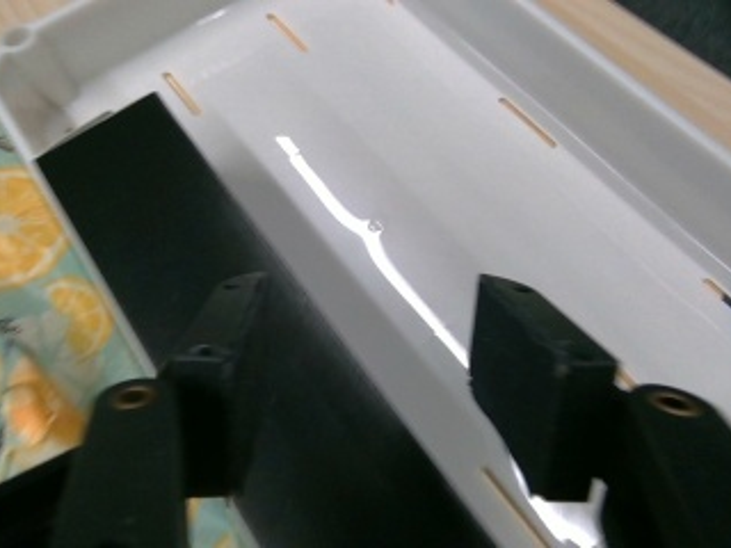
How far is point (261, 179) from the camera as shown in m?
0.223

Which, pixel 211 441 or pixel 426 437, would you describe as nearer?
pixel 211 441

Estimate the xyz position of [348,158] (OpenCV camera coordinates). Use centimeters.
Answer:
(-0.8, -5.3, 22.8)

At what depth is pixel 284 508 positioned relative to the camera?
0.480ft

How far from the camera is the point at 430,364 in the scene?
0.195 metres

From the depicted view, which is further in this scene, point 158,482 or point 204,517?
point 204,517

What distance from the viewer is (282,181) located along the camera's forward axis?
0.731ft

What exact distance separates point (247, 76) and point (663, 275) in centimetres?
20.7

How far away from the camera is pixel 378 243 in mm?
213

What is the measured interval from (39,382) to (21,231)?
0.068m

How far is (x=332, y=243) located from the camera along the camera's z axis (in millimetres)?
213

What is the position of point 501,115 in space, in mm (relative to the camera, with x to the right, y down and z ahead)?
(63, -74, 238)

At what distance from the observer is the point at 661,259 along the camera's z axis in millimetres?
213

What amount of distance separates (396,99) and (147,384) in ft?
0.672

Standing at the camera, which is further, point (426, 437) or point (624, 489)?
point (426, 437)

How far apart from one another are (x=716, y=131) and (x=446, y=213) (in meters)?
0.128

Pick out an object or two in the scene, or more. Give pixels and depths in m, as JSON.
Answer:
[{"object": "tray floor", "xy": [544, 160], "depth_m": 0.229}, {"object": "black box", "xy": [147, 229], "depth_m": 0.179}]

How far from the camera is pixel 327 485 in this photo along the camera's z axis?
5.85 inches
